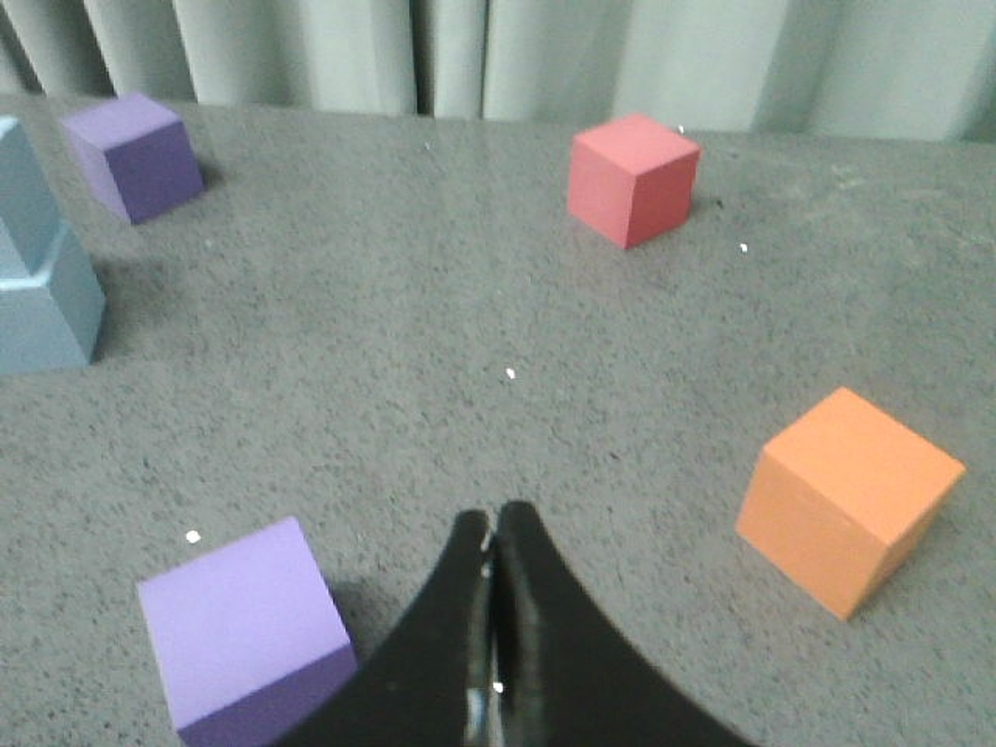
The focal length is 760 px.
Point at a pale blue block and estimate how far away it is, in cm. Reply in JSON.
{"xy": [53, 307], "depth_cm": 41.5}
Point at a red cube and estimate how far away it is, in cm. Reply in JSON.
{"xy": [631, 164], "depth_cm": 49.8}
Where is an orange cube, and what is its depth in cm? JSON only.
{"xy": [848, 489], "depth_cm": 31.2}
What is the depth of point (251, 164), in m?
0.609
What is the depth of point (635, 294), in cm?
49.7
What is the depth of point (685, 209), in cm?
54.5
